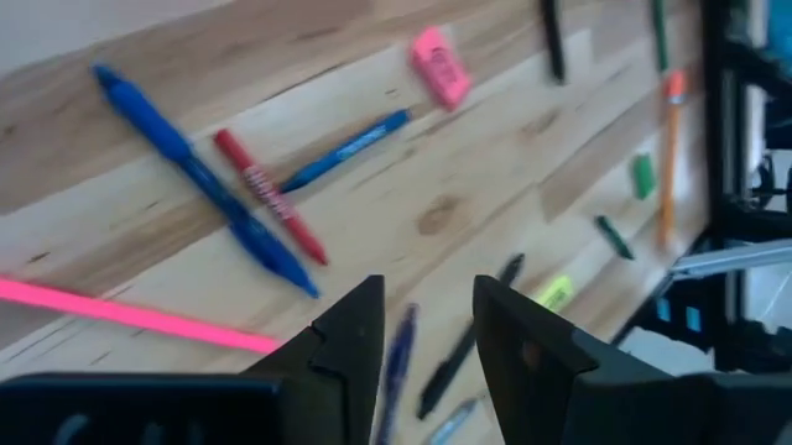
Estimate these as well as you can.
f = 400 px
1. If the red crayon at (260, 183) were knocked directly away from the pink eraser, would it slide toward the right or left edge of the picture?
left
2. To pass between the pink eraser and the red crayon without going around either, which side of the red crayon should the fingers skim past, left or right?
right
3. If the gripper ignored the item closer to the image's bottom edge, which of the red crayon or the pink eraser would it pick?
the pink eraser
